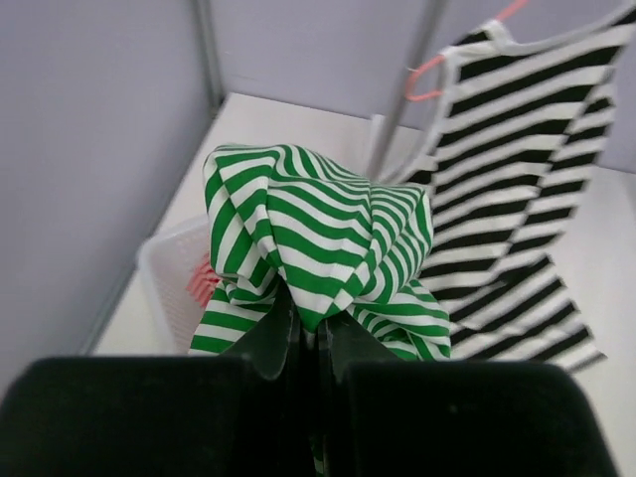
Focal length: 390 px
**Question:** From the spot at (x=267, y=67), how far is the spot at (x=42, y=307)?
[A] 0.55 m
[B] 0.27 m
[C] 1.12 m
[D] 0.14 m
**Answer:** A

**Question:** From the spot at (x=223, y=180), how far is the spot at (x=445, y=296)?
[A] 0.50 m
[B] 1.00 m
**Answer:** A

**Question:** From the spot at (x=283, y=82), how far is the spot at (x=263, y=282)?
[A] 0.14 m
[B] 0.73 m
[C] 0.42 m
[D] 0.24 m
**Answer:** B

